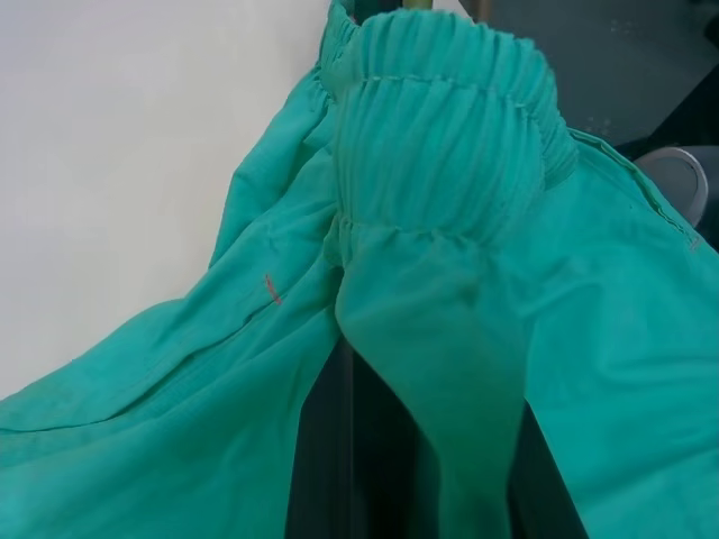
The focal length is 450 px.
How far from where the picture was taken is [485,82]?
0.218 feet

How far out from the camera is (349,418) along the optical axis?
0.064 m

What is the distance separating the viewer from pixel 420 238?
0.065 metres

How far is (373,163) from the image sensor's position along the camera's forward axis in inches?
2.73

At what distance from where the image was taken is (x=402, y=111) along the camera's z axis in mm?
67

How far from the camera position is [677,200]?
0.343 meters

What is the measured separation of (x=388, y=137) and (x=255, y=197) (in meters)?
0.107

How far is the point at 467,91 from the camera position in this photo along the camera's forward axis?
0.221 feet

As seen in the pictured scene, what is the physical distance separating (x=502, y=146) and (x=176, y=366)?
0.322 feet

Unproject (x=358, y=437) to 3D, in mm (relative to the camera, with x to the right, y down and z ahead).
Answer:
(0, 24, 65)

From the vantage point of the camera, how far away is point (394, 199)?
68 millimetres

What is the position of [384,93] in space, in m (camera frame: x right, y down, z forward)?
(0.004, -0.028, 0.068)

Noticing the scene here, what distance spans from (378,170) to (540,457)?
4.9cm

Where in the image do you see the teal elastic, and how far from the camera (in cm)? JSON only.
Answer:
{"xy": [443, 136], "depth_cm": 6.6}
